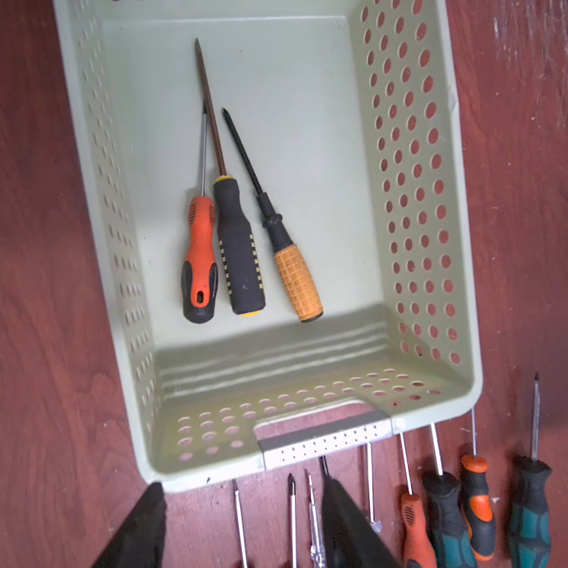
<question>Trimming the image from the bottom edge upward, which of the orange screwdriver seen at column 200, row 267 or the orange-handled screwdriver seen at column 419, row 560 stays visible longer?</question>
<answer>the orange screwdriver</answer>
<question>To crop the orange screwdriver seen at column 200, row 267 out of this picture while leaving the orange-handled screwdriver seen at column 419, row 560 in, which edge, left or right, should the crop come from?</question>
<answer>left</answer>
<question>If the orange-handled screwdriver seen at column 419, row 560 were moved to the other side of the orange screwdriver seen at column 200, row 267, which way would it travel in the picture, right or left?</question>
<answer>left</answer>
